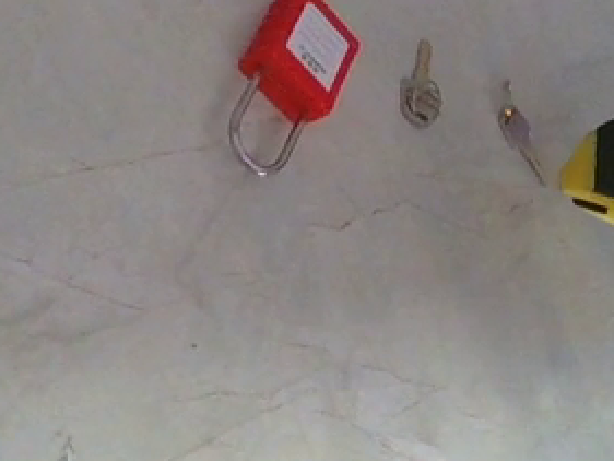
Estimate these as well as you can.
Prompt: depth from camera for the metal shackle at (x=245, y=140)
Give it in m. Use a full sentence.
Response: The range from the camera to the metal shackle at (x=245, y=140) is 0.337 m.

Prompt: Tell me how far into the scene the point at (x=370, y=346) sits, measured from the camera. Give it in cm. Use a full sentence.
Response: The distance from the camera to the point at (x=370, y=346) is 36.5 cm.

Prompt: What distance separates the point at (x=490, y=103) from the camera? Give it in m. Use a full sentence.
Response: Seen from the camera, the point at (x=490, y=103) lies at a depth of 0.477 m.

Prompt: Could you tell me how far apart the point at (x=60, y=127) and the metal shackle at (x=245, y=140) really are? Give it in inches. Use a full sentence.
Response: A straight line from the point at (x=60, y=127) to the metal shackle at (x=245, y=140) would be 3.2 in long.

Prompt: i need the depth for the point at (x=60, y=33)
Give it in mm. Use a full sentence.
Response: The z-distance from the camera to the point at (x=60, y=33) is 285 mm.

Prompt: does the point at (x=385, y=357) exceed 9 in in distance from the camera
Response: Yes

